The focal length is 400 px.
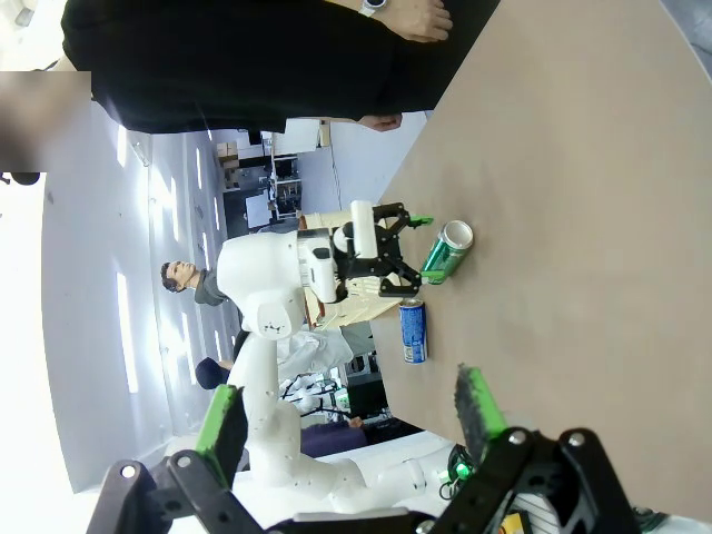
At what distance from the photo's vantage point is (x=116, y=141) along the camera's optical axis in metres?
3.372

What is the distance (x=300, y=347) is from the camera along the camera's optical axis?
6.648 feet

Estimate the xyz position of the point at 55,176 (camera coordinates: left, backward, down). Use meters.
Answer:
(2.094, -2.167, -0.685)

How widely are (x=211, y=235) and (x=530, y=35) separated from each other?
4980 mm

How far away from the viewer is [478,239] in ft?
1.876

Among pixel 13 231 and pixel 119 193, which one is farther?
pixel 119 193

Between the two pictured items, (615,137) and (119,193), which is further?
(119,193)

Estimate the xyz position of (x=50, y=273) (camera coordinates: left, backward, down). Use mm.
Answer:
(1956, -2037, -9)

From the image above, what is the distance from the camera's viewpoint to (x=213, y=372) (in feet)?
7.016

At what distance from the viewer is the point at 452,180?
61.6 cm

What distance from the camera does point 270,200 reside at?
197.28 inches

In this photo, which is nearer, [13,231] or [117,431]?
[13,231]

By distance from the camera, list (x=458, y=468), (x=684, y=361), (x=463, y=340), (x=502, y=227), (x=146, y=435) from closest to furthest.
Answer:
(x=684, y=361) → (x=502, y=227) → (x=463, y=340) → (x=458, y=468) → (x=146, y=435)

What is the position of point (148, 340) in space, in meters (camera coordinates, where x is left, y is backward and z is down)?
(2.134, -3.704, 0.685)

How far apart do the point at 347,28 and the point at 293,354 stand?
5.489 feet

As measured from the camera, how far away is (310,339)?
204.2 centimetres

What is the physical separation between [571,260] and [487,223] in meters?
0.171

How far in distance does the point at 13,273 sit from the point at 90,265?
99.3cm

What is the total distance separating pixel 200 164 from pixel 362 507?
4.989 m

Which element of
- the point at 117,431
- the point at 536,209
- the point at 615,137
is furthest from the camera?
the point at 117,431

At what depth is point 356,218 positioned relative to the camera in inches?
20.29

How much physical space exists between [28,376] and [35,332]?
0.275m

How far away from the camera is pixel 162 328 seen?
13.800 feet
